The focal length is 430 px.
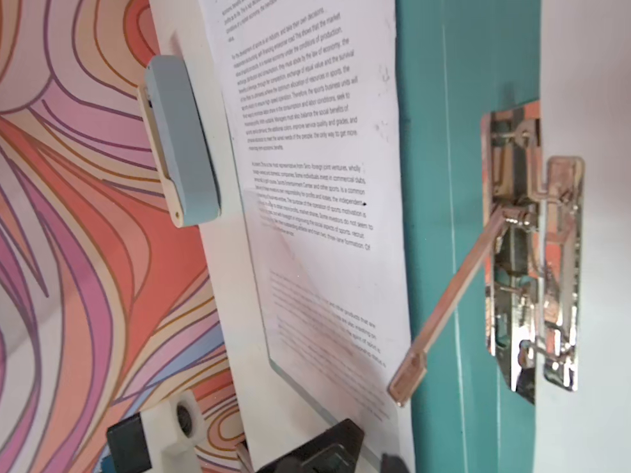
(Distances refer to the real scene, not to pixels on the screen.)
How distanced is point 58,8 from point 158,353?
1.313 ft

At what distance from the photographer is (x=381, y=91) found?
7.30 inches

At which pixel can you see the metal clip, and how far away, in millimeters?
[535, 252], 137 millimeters

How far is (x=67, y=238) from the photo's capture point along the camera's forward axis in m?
0.519

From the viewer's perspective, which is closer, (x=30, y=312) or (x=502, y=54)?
(x=502, y=54)

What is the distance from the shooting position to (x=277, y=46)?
258mm

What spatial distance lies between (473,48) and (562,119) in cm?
3.9

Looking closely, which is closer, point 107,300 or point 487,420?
point 487,420

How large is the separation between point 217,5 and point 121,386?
1.474ft

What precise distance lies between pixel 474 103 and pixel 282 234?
7.43 inches

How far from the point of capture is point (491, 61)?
13.7cm

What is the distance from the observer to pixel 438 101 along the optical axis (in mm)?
160

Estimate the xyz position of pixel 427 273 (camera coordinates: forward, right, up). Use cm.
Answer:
(18.7, 4.9, -1.6)

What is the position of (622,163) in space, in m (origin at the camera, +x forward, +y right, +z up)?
(0.110, 0.082, 0.018)

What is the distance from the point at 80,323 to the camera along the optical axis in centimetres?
53.2

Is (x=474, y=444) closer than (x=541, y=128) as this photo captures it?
No

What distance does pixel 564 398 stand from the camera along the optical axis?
140 millimetres

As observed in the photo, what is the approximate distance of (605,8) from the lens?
0.106 metres
